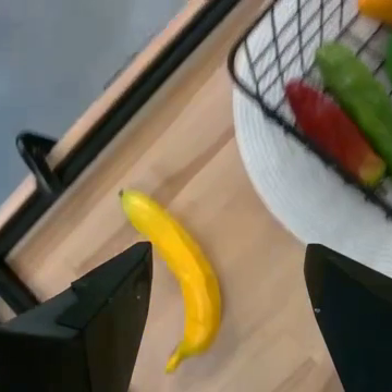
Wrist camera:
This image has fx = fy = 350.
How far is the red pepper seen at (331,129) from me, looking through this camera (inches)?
12.9 in
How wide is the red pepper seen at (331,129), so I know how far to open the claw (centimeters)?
3.8 cm
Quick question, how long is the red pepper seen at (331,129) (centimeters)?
12.5 cm
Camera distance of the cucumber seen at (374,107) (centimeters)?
31.7 cm
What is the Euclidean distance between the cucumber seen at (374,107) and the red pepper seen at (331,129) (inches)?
1.6 in
